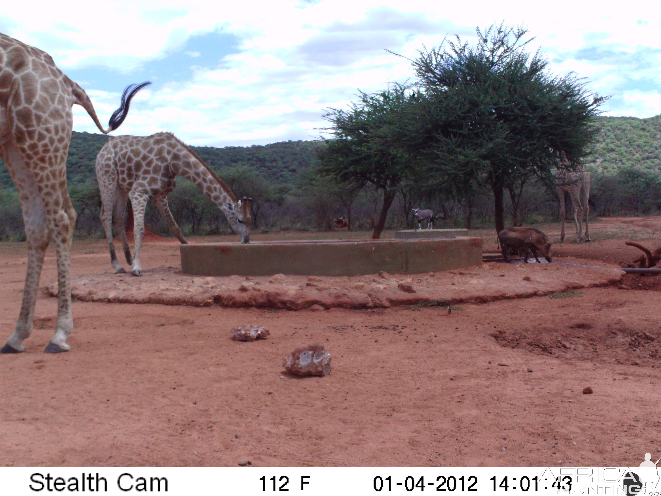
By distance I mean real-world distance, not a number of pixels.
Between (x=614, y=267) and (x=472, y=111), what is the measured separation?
447cm

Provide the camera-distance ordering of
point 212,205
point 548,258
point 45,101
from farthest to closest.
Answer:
point 212,205, point 548,258, point 45,101

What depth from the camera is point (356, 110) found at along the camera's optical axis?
1635cm

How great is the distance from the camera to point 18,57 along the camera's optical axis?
409 cm

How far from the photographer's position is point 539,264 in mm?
8896

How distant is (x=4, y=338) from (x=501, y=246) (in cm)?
828

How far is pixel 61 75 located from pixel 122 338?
246 centimetres

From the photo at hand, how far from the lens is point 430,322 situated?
5.55 m

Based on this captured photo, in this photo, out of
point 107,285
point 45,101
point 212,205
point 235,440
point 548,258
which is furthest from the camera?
point 212,205

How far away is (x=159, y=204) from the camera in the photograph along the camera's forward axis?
932 cm

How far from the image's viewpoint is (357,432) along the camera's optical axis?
2727 mm

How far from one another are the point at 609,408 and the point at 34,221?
460cm

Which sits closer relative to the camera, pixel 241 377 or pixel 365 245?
pixel 241 377

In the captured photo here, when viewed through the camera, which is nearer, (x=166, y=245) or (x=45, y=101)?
(x=45, y=101)

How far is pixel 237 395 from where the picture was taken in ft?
10.8

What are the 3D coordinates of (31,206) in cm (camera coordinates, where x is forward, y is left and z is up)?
(443, 262, 36)

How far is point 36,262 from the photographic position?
4.34 meters

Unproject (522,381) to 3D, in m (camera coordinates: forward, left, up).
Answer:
(3.49, -1.33, -0.92)

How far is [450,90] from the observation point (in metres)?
11.4

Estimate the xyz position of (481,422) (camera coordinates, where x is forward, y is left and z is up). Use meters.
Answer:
(2.82, -0.84, -0.97)

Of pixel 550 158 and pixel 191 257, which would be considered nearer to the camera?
pixel 191 257

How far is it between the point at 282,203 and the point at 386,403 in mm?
32094

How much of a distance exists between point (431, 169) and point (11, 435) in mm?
10967
